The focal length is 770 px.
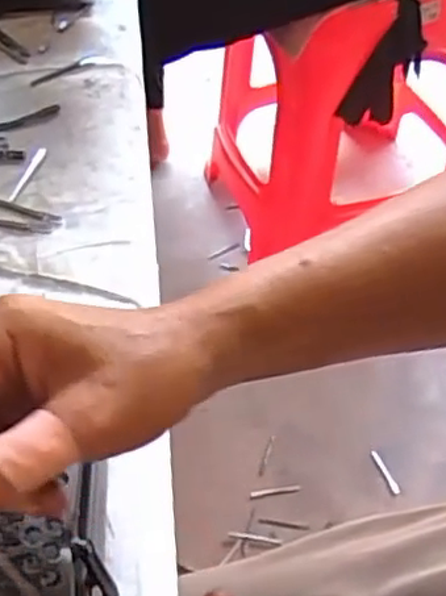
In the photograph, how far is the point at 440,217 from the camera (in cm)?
35.5

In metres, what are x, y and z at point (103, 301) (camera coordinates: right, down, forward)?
(-0.082, 0.003, 0.519)

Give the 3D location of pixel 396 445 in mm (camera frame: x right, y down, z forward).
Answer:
(245, 211, 1134)

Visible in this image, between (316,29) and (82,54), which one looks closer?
(82,54)

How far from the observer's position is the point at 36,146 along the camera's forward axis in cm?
62.9

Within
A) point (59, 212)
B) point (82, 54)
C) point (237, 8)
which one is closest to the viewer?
point (59, 212)

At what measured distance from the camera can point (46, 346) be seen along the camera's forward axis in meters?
0.258

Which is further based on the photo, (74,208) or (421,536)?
(74,208)

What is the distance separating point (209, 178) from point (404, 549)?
1149 millimetres

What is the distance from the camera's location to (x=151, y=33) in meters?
1.055

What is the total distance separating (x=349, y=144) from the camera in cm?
157.3

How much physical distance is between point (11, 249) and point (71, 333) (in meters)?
0.308

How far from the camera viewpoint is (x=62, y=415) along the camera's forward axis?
0.818 ft

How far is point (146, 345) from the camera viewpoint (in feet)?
0.899

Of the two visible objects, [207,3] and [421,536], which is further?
[207,3]

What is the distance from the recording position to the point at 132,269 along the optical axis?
533mm

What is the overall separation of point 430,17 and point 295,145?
261 millimetres

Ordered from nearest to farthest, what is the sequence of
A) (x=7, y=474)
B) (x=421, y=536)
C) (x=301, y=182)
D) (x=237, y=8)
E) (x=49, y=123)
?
(x=7, y=474)
(x=421, y=536)
(x=49, y=123)
(x=237, y=8)
(x=301, y=182)

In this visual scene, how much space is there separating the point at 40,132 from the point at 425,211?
387mm

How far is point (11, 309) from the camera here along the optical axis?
26.1 cm

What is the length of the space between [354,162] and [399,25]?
53.5cm

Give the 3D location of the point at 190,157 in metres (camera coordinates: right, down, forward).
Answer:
(-0.084, -0.349, 1.905)

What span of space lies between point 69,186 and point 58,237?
0.194 ft
